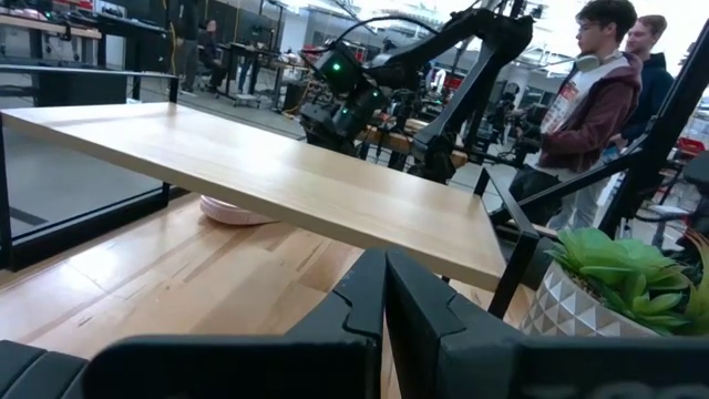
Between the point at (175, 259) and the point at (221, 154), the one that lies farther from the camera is the point at (175, 259).
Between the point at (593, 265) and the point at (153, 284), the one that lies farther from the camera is the point at (153, 284).
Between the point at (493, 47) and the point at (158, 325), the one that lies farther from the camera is the point at (493, 47).
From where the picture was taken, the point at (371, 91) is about 618 millimeters away.
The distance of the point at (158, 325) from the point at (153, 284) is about 61 millimeters.
